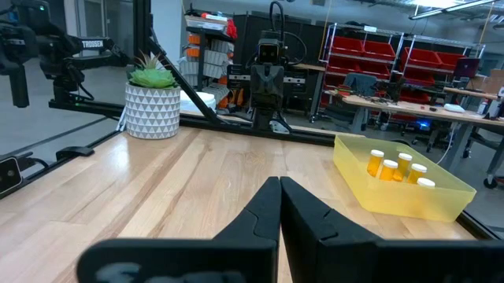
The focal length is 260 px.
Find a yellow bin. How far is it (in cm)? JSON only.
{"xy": [394, 197], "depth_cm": 43.3}
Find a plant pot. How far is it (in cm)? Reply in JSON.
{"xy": [153, 103], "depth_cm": 59.2}
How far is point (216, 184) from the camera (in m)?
0.468
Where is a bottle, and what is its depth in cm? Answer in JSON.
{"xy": [376, 154], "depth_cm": 56.2}
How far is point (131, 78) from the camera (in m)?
0.596
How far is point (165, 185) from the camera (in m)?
0.442
